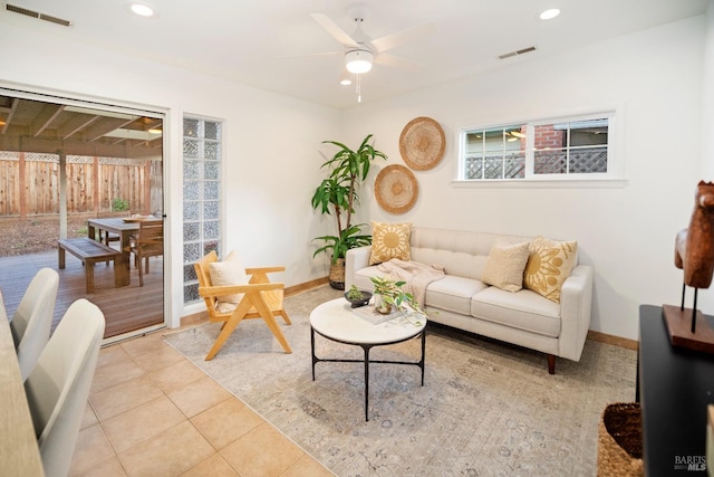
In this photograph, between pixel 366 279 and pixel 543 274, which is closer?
pixel 543 274

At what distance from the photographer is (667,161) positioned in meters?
2.68

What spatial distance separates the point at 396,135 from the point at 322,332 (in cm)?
306

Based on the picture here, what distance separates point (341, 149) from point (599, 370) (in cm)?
394

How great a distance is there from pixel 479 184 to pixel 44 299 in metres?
3.60

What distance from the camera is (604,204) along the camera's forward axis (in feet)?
9.72

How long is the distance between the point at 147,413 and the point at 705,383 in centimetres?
262

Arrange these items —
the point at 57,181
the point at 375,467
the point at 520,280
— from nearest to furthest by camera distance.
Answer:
1. the point at 375,467
2. the point at 520,280
3. the point at 57,181

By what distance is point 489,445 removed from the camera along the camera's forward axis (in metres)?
1.84

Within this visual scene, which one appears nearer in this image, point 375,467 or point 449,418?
point 375,467

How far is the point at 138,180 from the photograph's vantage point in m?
3.75

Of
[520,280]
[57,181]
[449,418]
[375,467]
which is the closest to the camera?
[375,467]

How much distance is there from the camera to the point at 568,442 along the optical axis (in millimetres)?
1849

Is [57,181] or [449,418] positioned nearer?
[449,418]

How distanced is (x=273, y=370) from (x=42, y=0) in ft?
9.53

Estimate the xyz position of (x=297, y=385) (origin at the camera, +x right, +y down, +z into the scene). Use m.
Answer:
(-0.42, 1.03, 2.39)

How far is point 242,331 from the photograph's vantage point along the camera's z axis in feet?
10.8

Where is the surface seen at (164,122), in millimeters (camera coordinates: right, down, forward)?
(-1856, -1119, 3285)

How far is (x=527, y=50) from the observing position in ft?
9.87

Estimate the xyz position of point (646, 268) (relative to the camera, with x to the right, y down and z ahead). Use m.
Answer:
(2.39, 0.25, 2.81)

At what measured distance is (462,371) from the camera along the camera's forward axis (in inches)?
102

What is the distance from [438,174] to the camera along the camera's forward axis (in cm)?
404

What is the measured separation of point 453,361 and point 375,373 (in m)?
0.68
